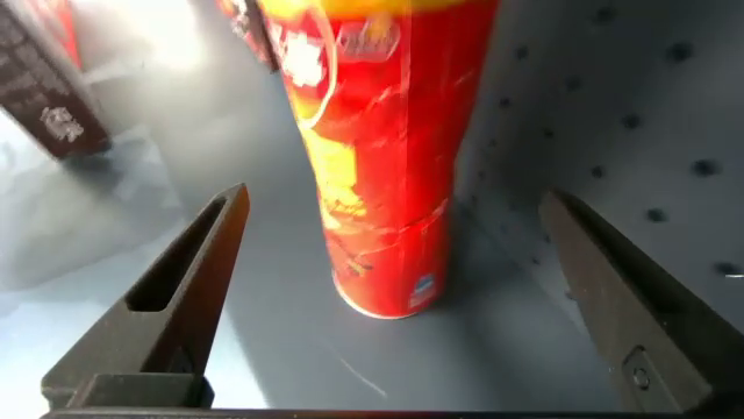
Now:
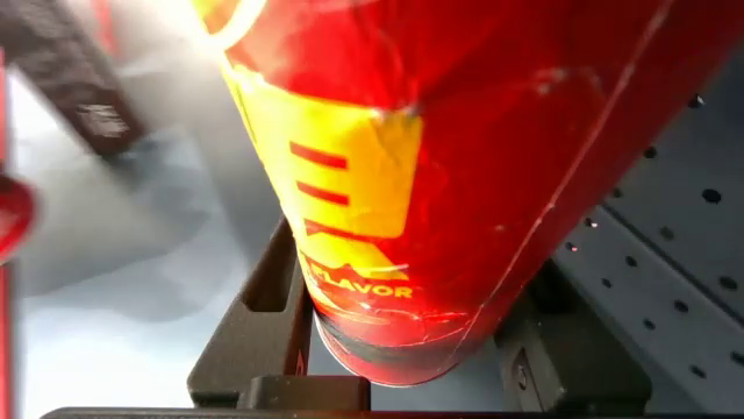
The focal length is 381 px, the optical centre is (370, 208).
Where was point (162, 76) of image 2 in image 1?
[124, 80]
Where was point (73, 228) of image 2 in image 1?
[39, 227]
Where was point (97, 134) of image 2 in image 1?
[59, 137]
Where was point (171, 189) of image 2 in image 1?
[134, 186]
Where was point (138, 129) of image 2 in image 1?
[101, 131]
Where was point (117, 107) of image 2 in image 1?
[76, 111]
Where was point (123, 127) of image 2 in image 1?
[80, 130]
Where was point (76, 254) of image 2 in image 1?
[42, 251]
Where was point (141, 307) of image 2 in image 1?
[105, 296]
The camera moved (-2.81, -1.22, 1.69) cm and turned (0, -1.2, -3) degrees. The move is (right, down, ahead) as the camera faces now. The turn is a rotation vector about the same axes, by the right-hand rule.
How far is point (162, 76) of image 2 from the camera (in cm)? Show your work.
Same point in image 1: (124, 80)
Lens distortion: small
Corrected for the turn = (124, 80) rotated by (0, 1.2, 3) degrees = (142, 69)
Disparity in x = 142 - 162 = -20 px
Pixels from centre = 142 - 370 = -228 px
Depth = (focal length * move right - pixels from centre * move ahead) / disparity = (381 * (-2.81) - (-228) * 1.69) / (-20) = (-1070.61 - (-385.32)) / (-20) = -685.29 / (-20) = 34.3 cm
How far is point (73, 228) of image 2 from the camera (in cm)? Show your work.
Same point in image 1: (39, 227)
Lens distortion: small
Corrected for the turn = (39, 227) rotated by (0, 1.2, 3) degrees = (52, 210)
Disparity in x = 52 - 73 = -21 px
Pixels from centre = 52 - 370 = -318 px
Depth = (focal length * move right - pixels from centre * move ahead) / disparity = (381 * (-2.81) - (-318) * 1.69) / (-21) = (-1070.61 - (-537.42)) / (-21) = -533.19 / (-21) = 25.4 cm
